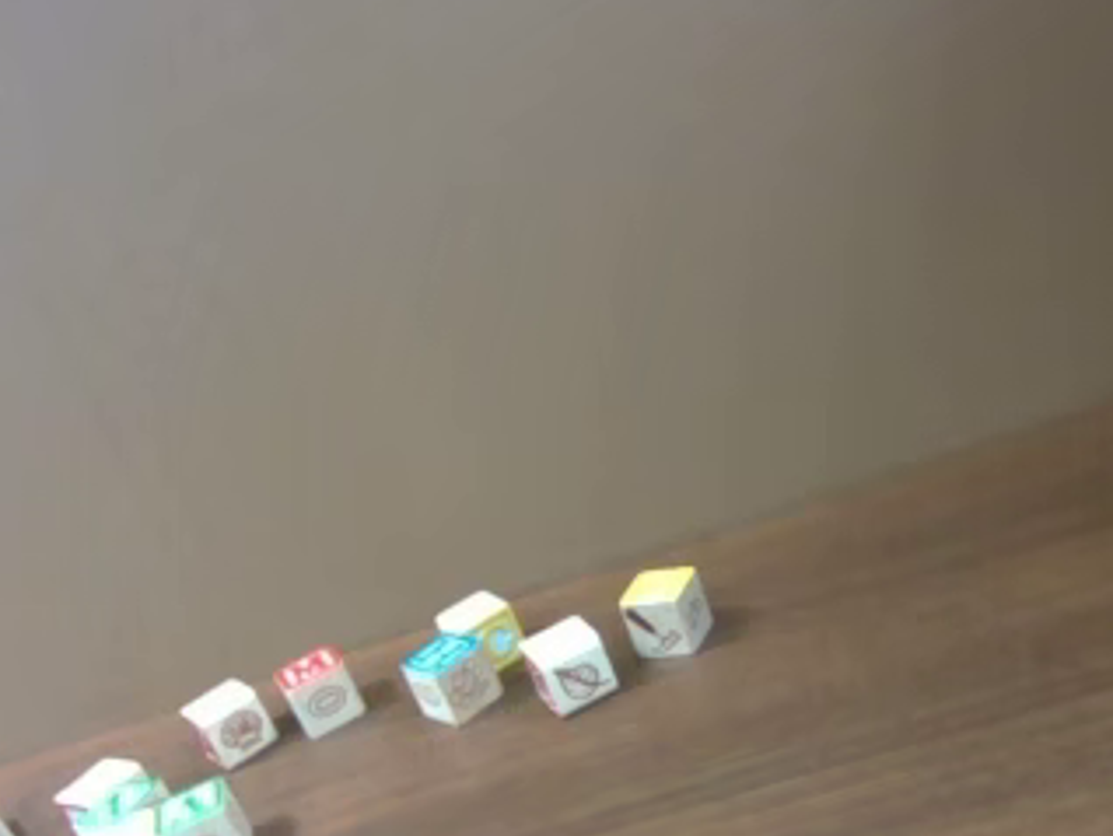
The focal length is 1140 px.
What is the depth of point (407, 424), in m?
0.597
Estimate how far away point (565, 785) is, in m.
0.462
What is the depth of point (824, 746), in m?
0.433
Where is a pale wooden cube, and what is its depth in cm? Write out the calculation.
Position in the image: (572, 673)
Endpoints: (550, 626), (589, 704)
Size in pixels = sqrt((589 - 550)**2 + (704 - 626)**2) = 87 px
True size ~ 3.9 cm
Depth = focal length * true size / size in pixels = 1140 * 3.9 / 87 = 51.1 cm
